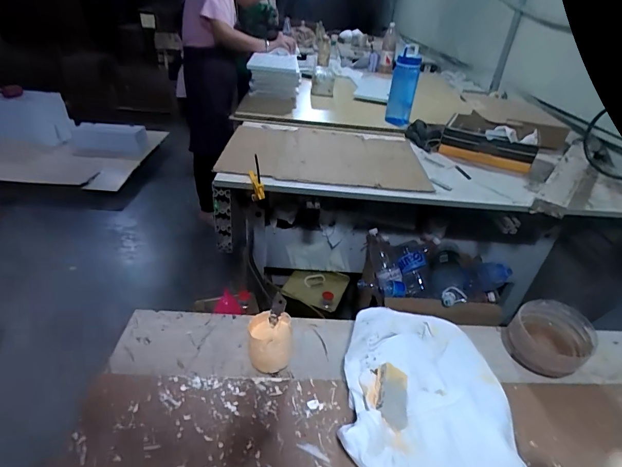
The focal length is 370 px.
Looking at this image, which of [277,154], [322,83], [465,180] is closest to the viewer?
[465,180]

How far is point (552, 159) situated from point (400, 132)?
563mm

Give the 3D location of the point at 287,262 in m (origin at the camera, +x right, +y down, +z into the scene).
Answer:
(-0.106, 0.126, 1.619)

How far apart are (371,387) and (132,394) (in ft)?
0.966

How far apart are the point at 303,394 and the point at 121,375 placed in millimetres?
235

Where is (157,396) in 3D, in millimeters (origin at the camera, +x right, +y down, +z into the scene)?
(-190, 200, 451)

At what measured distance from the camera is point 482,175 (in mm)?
1249

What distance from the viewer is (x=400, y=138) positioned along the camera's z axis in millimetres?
1499

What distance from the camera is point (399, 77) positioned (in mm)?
1481

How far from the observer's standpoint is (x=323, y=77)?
6.309 ft

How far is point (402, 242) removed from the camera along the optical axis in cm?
146.2

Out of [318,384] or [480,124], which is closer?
[318,384]

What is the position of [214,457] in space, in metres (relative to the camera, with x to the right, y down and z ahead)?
(-0.106, 0.246, 0.401)

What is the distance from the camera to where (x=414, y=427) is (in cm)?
43.2

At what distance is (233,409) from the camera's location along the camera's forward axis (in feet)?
1.475

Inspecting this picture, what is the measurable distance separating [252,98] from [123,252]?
138.9 cm

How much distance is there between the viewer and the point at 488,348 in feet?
1.855

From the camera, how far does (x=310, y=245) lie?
155.6cm

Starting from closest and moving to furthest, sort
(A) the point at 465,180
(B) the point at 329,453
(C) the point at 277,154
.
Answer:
(B) the point at 329,453 → (A) the point at 465,180 → (C) the point at 277,154

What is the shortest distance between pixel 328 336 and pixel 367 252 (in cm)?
103.1

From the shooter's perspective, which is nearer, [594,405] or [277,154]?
[594,405]

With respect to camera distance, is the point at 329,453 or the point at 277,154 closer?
the point at 329,453

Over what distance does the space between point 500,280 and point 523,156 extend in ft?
1.430
